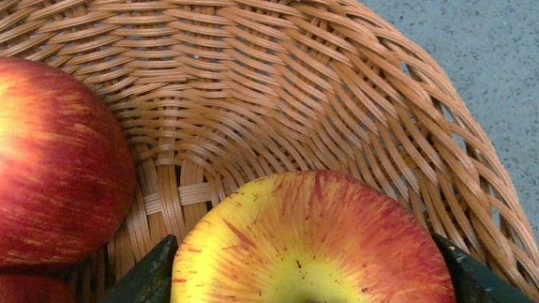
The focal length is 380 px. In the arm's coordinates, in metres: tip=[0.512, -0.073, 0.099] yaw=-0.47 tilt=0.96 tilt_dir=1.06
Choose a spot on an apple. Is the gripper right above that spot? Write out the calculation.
Apple: at (316, 249)
Where the gripper would land: (295, 241)
Error right in the picture ~ 0.000 m
Error up in the picture ~ -0.008 m
Picture right, in the arm's axes = (cos(yaw), sin(yaw)) = (cos(-0.47), sin(-0.47)) = (0.892, -0.453)
Picture up, in the arm's axes = (-sin(yaw), cos(yaw)) = (0.453, 0.892)
Move = error right * picture right + error up * picture up = 0.000 * (0.892, -0.453) + (-0.008) * (0.453, 0.892) = (-0.004, -0.007) m
Goal = tip + move = (0.512, -0.073) + (-0.004, -0.007) = (0.508, -0.080) m
Distance to move = sqrt((-0.004)**2 + (-0.007)**2) = 0.008 m
Lined up (within 0.02 m)? 0.008 < 0.02, so yes
